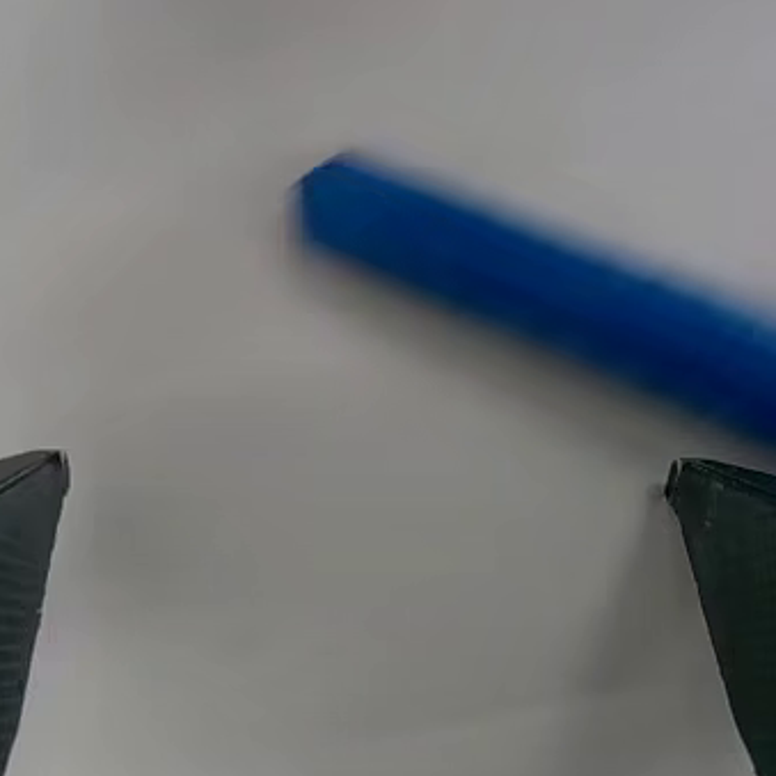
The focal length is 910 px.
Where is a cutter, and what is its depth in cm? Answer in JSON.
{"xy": [658, 346], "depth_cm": 9.9}
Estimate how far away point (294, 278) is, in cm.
11.2
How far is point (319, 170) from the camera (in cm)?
11.2
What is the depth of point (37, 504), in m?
0.089
